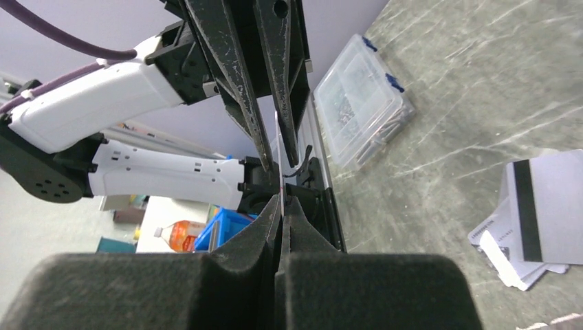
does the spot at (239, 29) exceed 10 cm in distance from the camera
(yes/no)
yes
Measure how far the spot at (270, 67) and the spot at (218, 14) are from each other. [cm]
approx 3.9 cm
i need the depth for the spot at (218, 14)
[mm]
Around 154 mm.
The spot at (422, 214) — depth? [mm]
It's about 339 mm away.
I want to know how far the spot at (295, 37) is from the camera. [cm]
The camera is 18.9 cm from the spot at (295, 37).
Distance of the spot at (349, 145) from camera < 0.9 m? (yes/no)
yes
